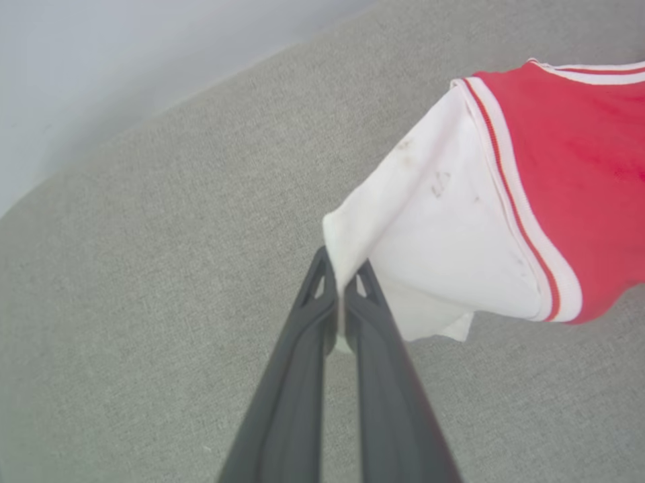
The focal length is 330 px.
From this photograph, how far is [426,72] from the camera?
0.876 ft

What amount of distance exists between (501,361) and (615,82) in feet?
0.66

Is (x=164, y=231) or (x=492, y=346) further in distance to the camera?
(x=164, y=231)

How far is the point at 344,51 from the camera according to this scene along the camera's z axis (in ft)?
0.96

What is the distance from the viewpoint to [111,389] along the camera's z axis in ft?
0.85

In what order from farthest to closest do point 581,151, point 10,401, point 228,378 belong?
point 10,401, point 228,378, point 581,151

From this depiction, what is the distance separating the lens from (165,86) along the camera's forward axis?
18.79 inches

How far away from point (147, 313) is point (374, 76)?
0.27m

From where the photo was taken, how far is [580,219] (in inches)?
6.75

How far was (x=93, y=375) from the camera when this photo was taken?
26.6 cm

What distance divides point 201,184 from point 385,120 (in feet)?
0.54

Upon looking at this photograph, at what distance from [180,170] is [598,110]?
0.32 meters

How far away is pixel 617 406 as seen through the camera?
0.19 metres

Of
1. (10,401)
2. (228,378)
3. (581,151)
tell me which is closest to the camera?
(581,151)

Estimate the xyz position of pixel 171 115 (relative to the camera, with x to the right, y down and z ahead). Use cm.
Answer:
(-14.3, -12.1, 31.9)

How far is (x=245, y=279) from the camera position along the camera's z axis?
0.25 m

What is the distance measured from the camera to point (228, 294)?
255mm

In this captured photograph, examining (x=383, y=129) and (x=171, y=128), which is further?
(x=171, y=128)

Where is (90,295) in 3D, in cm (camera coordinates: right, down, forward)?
(-18.9, 4.4, 28.3)

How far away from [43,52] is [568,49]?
539mm

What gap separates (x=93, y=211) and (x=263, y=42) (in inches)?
12.82

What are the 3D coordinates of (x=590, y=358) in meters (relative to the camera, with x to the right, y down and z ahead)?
(0.176, 0.078, 0.198)
